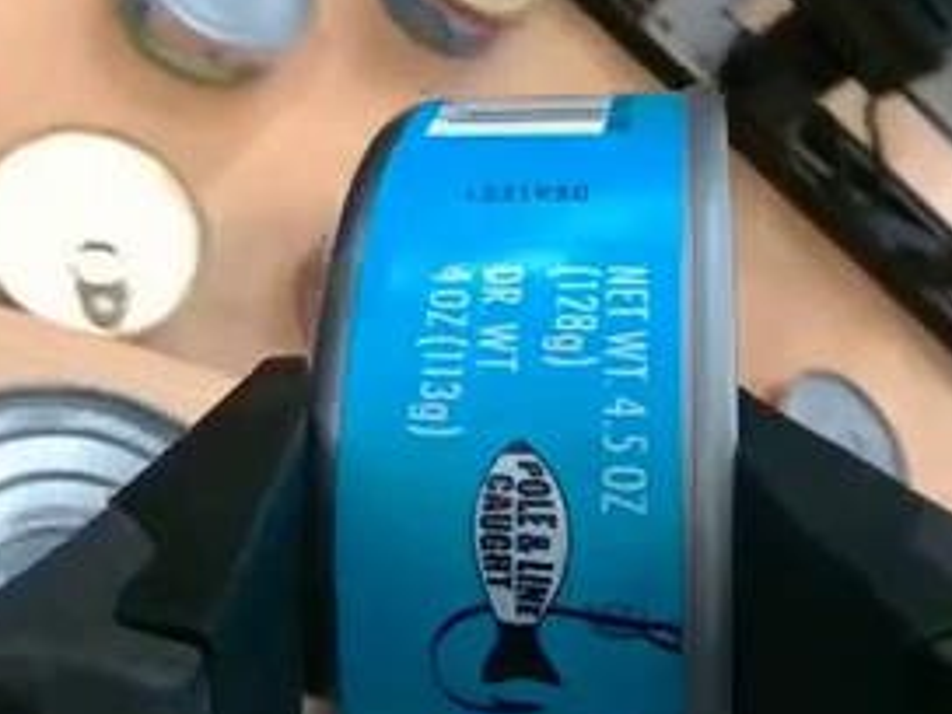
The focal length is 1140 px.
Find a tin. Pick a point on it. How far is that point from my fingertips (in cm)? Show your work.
Where the fingertips would meet: at (478, 428), depth: about 11.0 cm
Tin: at (530, 313), depth: about 8.8 cm
Ahead = object depth - fingertip depth = 8.8 - 11.0 = -2.2 cm
Right of the fingertips: about 0.2 cm
Down from the fingertips: about -1.3 cm
Straight-line distance = sqrt(ahead^2 + right^2 + down^2) = sqrt((-2.2)^2 + 0.2^2 + (-1.3)^2) = 2.6 cm
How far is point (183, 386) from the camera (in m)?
0.29
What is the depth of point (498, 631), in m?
0.08
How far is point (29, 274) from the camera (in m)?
0.40
